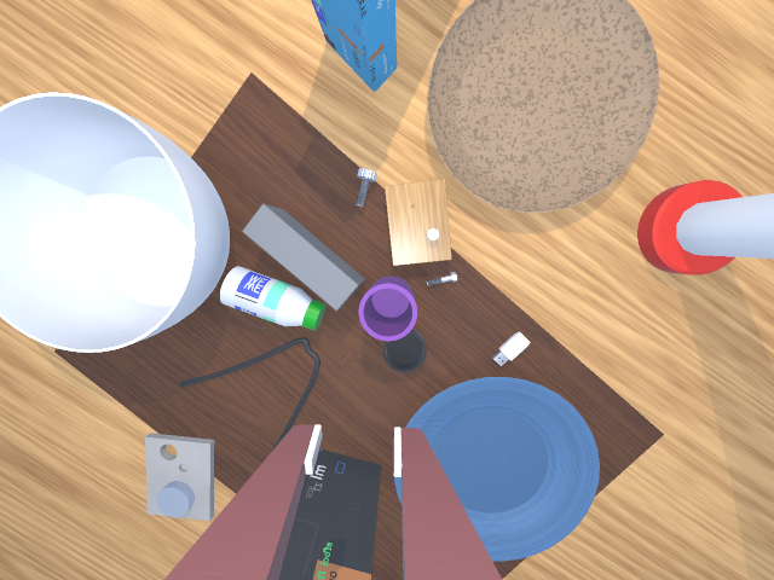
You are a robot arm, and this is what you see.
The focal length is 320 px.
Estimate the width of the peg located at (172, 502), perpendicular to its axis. 3.9 centimeters
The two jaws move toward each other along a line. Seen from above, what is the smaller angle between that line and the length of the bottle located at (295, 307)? 19°
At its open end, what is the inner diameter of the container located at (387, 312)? 4.2 centimeters
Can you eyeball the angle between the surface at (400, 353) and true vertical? 90°
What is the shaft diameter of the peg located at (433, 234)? 1.1 centimeters
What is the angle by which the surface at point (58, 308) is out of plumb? 9°
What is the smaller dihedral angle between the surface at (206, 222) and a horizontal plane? 88°
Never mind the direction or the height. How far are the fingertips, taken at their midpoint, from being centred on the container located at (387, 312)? 0.6 centimeters
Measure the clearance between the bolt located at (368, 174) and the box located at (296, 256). 5.4 centimeters
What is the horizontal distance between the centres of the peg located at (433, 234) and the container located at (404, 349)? 12.4 centimeters
